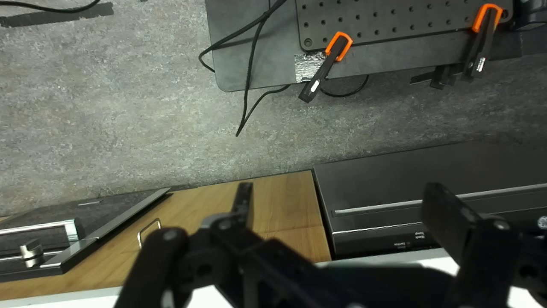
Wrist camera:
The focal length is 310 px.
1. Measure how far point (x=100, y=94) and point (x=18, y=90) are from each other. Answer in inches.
15 inches
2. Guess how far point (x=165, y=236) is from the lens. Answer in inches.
4 inches
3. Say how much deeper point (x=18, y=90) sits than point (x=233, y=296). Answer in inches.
51 inches
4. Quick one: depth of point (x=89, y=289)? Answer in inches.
22 inches
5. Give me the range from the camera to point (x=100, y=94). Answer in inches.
54 inches
